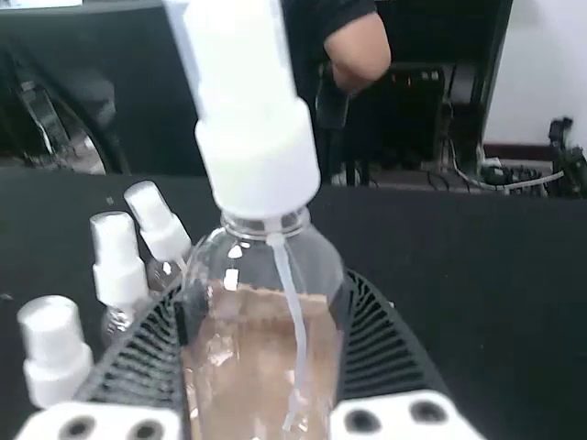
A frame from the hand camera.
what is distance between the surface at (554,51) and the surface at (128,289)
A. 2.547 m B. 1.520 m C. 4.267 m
B
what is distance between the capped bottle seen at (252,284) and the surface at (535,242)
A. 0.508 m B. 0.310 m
B
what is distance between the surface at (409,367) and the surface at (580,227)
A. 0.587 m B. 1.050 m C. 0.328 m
C
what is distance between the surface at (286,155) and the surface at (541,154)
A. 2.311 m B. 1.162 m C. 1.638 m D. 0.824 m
C
